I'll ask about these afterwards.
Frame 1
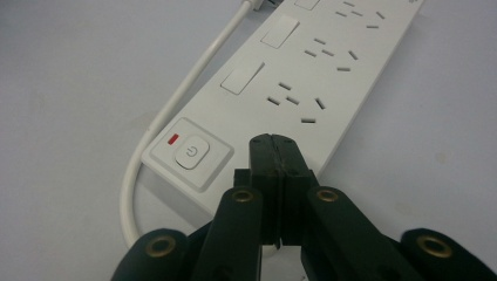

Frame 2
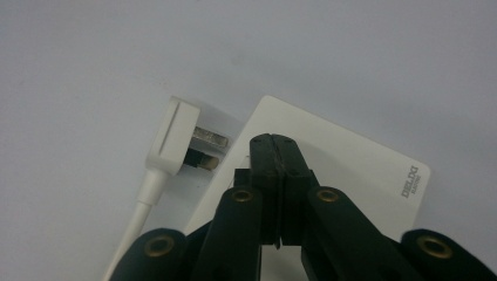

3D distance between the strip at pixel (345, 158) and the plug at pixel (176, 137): 7.7 centimetres
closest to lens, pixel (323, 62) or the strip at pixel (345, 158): the strip at pixel (345, 158)
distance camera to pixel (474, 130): 13.7 centimetres
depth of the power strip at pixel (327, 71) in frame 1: 15.5 centimetres
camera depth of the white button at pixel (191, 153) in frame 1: 13.3 centimetres
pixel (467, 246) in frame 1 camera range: 13.1 centimetres
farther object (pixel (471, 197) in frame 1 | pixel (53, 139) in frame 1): pixel (53, 139) in frame 1
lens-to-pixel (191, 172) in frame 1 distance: 12.9 centimetres
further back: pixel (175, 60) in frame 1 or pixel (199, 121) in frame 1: pixel (175, 60) in frame 1
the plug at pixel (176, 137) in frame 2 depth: 11.6 centimetres
